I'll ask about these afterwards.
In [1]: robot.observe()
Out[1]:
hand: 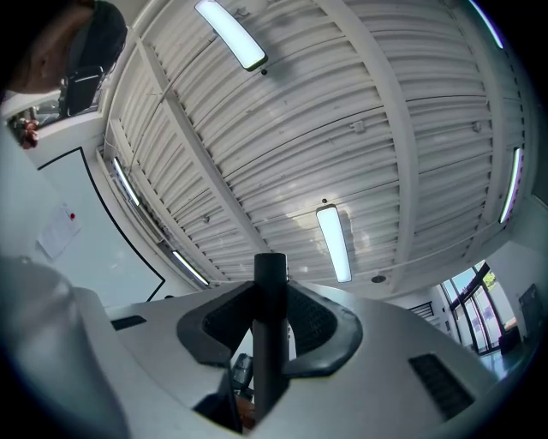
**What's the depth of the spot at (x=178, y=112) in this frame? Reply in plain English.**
The camera is 1100 mm from the spot at (x=178, y=112).

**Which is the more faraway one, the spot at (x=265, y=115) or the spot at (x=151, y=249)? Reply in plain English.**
That would be the spot at (x=151, y=249).

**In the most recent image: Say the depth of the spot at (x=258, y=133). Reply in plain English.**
Roughly 1172 mm from the viewpoint.

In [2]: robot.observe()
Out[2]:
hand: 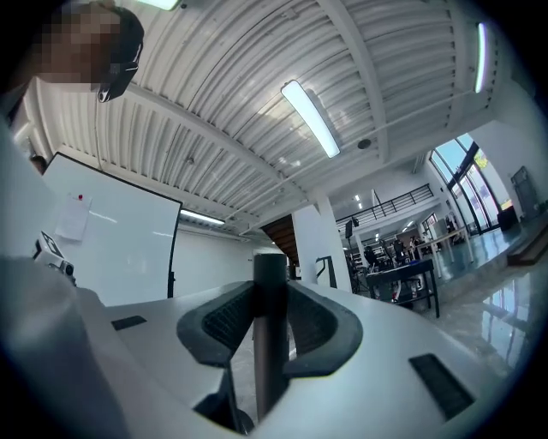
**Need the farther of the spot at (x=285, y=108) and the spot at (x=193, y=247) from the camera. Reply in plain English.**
The spot at (x=193, y=247) is more distant.

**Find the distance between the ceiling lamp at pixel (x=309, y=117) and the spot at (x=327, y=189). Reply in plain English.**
1839 mm or so.

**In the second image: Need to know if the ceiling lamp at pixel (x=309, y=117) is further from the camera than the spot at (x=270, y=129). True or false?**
false

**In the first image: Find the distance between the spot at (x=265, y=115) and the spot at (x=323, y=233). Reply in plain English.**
Somewhere around 1285 mm.

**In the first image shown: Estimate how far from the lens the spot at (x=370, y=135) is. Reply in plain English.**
The spot at (x=370, y=135) sits about 893 mm away.

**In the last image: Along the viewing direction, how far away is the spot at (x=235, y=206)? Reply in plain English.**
Maybe 3506 mm.

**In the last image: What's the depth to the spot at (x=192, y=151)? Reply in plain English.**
I'd estimate 1792 mm.

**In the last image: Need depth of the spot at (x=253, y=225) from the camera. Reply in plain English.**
4168 mm.

